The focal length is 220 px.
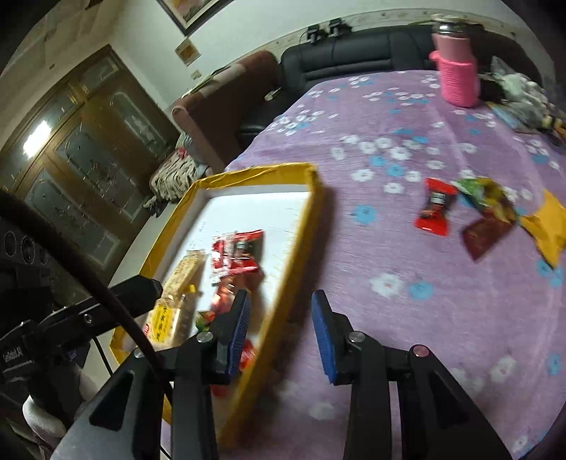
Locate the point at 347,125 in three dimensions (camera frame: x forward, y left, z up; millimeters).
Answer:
(334, -117, 201)

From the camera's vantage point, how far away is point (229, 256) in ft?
0.812

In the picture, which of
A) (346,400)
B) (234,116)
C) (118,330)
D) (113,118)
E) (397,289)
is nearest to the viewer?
(346,400)

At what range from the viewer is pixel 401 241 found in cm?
18.4

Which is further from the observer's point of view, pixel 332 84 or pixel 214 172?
pixel 214 172

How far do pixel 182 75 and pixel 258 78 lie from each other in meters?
1.337

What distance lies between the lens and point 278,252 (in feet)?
0.786

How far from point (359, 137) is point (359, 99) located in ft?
0.714

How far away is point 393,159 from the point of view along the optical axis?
232 mm

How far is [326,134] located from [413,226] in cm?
23.6

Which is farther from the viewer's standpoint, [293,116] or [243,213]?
[293,116]

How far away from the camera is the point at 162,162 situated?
258.5 cm

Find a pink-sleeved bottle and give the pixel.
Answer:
[456,74]

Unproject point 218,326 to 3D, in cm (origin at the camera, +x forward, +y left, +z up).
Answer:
(8.3, 2.6, -3.6)

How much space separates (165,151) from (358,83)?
9.648 feet

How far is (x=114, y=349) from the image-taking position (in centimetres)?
21.2

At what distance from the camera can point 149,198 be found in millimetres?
2543

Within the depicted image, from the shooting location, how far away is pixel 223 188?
33.5cm
